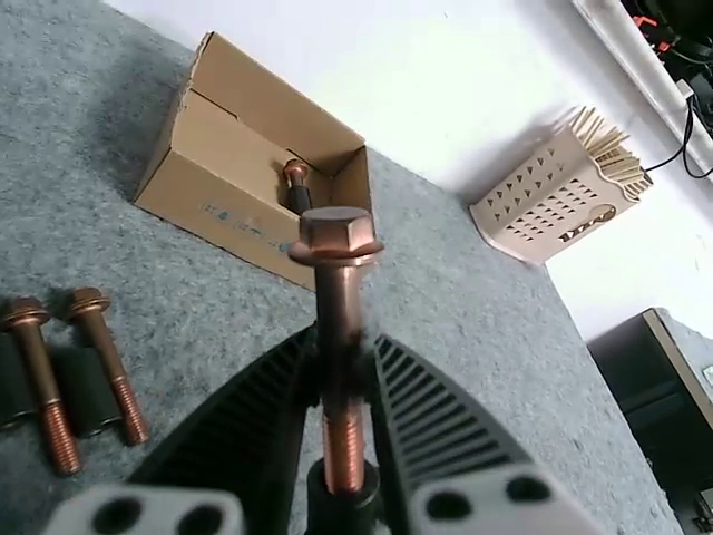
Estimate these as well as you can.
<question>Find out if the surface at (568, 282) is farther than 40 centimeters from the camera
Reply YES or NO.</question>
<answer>YES.</answer>
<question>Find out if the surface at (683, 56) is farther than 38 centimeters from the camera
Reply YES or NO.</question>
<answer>YES.</answer>
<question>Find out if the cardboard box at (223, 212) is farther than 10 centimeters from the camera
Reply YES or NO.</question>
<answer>YES.</answer>
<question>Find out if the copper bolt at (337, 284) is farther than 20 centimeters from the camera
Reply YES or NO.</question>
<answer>NO.</answer>
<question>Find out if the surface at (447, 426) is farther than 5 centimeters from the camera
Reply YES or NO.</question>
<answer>YES.</answer>
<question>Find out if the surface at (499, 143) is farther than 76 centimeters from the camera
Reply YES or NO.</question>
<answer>NO.</answer>
